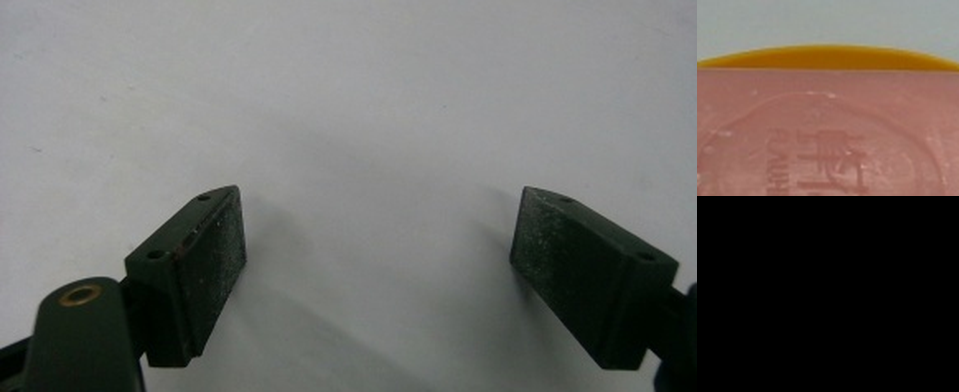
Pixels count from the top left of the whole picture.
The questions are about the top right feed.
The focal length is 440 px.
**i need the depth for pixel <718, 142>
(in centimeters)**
About 7.7 cm.

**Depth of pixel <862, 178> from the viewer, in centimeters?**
About 7.8 cm.

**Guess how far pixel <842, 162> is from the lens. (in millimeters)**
About 79 mm.

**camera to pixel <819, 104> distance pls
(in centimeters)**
About 8.4 cm.

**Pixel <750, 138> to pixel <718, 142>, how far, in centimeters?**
About 0.6 cm.

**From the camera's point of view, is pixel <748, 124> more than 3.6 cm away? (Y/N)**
Y.

